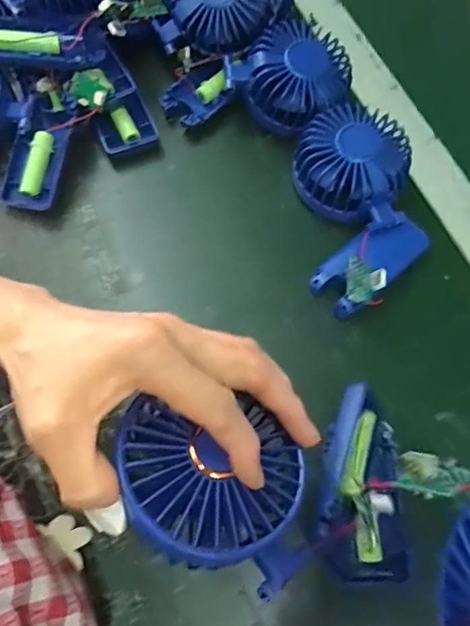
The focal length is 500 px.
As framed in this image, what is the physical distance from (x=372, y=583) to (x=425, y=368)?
14.6cm

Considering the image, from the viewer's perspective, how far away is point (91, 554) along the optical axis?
0.31 metres

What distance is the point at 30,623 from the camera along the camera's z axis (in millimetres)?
207

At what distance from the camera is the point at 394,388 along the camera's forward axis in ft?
1.16

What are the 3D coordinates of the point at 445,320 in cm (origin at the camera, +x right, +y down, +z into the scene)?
(15.6, 0.5, 37.3)

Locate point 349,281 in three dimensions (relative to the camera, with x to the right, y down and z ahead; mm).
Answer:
(80, -22, 350)

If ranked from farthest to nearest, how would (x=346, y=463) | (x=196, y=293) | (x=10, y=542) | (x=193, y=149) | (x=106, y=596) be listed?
(x=193, y=149) > (x=196, y=293) > (x=106, y=596) > (x=346, y=463) > (x=10, y=542)

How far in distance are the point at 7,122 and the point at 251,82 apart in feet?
0.63

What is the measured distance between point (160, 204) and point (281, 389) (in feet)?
0.72

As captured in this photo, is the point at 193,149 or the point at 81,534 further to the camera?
the point at 193,149

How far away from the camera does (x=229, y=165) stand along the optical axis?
1.364 feet

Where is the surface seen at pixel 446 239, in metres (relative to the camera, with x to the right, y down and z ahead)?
(0.163, -0.057, 0.388)

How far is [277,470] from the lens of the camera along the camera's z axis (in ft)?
0.77

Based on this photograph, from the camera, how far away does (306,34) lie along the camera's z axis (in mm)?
398

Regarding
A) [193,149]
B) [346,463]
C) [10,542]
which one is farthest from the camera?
[193,149]

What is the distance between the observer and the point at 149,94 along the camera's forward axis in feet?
1.58

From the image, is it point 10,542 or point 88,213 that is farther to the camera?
point 88,213

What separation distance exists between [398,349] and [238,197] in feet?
0.56

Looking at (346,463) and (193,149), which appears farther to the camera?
(193,149)

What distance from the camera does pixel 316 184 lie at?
37.4cm

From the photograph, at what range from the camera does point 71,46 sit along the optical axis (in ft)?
1.29

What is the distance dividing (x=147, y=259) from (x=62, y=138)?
114 millimetres

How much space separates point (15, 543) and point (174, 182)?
11.27 inches
